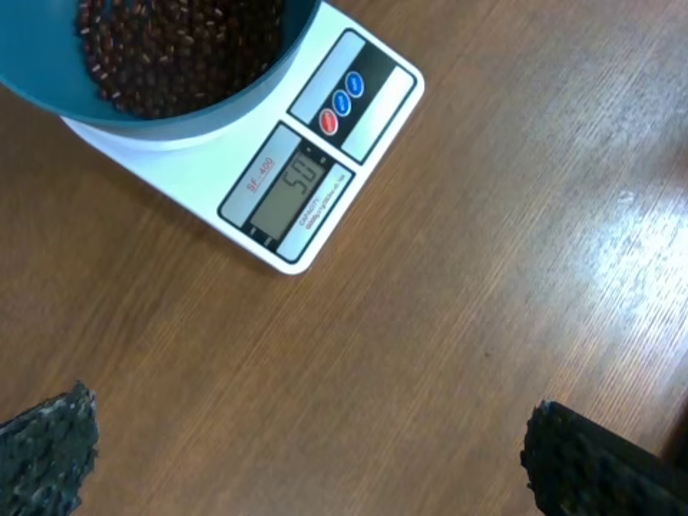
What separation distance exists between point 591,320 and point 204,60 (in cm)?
28.4

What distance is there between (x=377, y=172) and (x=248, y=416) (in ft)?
0.563

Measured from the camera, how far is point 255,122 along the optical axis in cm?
27.4

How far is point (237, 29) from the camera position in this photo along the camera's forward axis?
255 millimetres

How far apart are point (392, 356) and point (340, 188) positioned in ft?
0.354

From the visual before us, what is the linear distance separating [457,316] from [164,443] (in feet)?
0.641

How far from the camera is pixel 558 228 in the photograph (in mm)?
311

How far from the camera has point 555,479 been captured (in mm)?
91

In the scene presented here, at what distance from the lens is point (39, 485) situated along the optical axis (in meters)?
0.075

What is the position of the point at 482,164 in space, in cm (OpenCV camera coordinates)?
(9.0, -6.2, 31.0)

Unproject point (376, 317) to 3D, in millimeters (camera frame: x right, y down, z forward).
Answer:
(20, 37, 292)

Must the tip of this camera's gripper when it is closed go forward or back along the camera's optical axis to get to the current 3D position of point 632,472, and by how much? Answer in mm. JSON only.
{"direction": "back", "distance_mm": 24}

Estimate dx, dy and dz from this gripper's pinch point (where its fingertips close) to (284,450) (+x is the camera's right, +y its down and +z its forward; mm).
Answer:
(-30, 82, 183)

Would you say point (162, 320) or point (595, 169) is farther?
point (595, 169)

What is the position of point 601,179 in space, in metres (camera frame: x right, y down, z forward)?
(0.171, -0.052, 0.317)

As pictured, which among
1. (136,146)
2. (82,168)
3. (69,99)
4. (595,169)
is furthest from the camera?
(595,169)

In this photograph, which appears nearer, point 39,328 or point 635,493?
point 635,493

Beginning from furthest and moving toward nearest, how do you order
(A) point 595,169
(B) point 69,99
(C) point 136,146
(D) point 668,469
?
(A) point 595,169
(C) point 136,146
(B) point 69,99
(D) point 668,469

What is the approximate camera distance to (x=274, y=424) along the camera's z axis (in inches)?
10.96

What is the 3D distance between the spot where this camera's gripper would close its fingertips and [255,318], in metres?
0.195

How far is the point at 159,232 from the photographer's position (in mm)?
284

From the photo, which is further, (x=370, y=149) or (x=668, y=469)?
(x=370, y=149)

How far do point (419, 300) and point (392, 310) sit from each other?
0.018 m

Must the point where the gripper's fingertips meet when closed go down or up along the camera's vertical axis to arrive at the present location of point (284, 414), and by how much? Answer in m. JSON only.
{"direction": "down", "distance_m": 0.061}

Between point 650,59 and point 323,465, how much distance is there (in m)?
0.349

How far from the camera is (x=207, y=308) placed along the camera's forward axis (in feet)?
0.924

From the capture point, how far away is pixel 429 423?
0.288 meters
